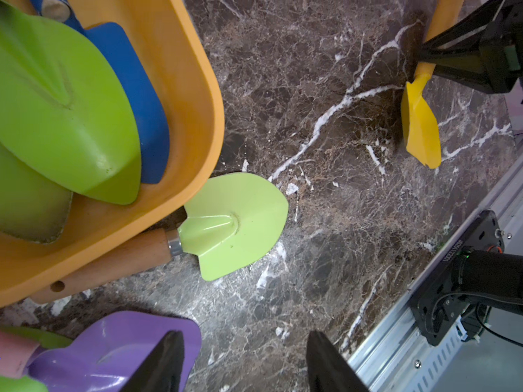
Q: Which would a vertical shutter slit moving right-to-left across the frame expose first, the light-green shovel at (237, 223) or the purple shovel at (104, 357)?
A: the light-green shovel
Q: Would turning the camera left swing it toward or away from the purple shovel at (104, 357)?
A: toward
